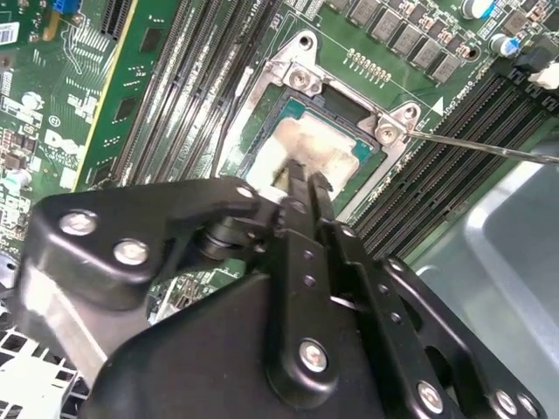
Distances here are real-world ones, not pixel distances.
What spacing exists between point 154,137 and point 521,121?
6.58 inches

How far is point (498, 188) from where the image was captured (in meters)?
0.17

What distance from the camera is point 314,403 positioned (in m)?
0.06

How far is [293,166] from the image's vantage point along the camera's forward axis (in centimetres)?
15.7

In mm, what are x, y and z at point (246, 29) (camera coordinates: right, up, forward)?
(-12, 71, 137)

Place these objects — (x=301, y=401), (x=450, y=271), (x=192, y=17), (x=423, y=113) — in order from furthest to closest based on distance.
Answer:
(x=450, y=271), (x=423, y=113), (x=192, y=17), (x=301, y=401)

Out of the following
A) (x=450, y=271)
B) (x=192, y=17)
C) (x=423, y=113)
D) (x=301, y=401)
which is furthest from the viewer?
(x=450, y=271)

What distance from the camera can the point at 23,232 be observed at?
7.71 inches

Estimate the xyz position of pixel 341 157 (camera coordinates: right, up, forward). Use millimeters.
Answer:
(29, 23, 158)

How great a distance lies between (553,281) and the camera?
13.5 cm

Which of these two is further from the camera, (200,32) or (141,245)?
(200,32)

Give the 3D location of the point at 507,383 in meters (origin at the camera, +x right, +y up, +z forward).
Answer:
(0.058, -0.044, 0.086)

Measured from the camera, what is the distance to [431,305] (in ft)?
0.34

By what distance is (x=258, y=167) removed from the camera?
0.533 feet

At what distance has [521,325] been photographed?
136mm

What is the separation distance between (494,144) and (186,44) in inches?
5.69

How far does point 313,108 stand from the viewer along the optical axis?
15.1 centimetres

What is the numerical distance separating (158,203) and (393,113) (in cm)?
11.4

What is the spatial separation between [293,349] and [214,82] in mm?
121

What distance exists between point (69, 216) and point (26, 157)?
0.445ft

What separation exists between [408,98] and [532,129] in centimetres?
6.0

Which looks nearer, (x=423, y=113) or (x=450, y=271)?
(x=423, y=113)
